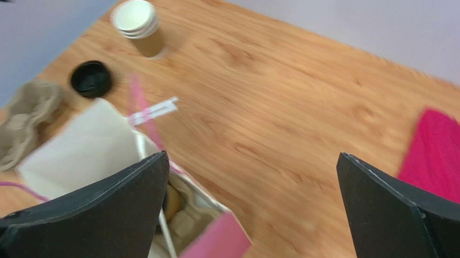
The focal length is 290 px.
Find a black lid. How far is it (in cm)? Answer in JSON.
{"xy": [90, 80], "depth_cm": 68.3}
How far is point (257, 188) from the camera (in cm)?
55.1
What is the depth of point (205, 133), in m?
0.62
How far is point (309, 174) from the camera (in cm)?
55.4
